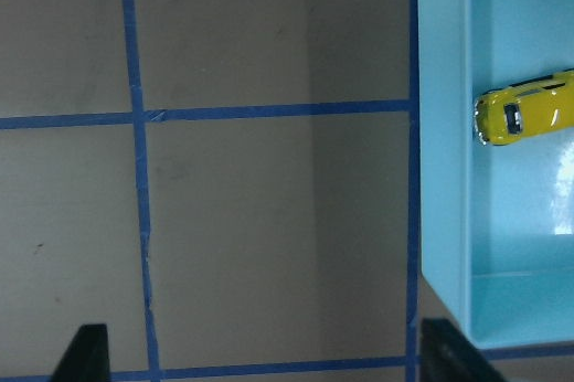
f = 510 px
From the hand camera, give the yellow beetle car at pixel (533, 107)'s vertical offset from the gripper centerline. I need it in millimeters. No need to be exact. up 66 mm
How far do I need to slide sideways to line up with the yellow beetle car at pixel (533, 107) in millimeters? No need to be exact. right 238 mm
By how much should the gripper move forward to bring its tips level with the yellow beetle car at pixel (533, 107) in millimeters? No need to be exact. around 258 mm
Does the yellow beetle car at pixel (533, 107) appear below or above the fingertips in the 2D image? above
